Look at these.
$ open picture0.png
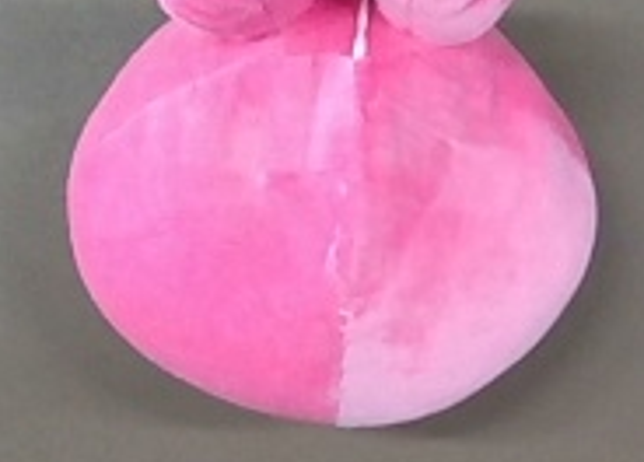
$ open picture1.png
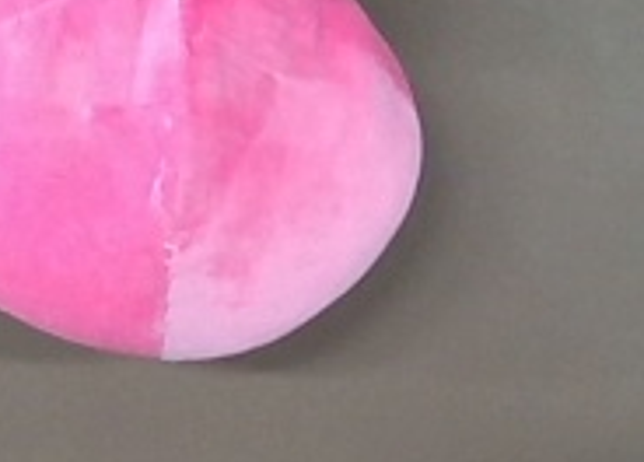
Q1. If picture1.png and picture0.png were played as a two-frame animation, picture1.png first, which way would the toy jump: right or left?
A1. Right

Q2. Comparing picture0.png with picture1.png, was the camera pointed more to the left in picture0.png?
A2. Yes

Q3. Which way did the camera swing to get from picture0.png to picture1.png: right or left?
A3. Right

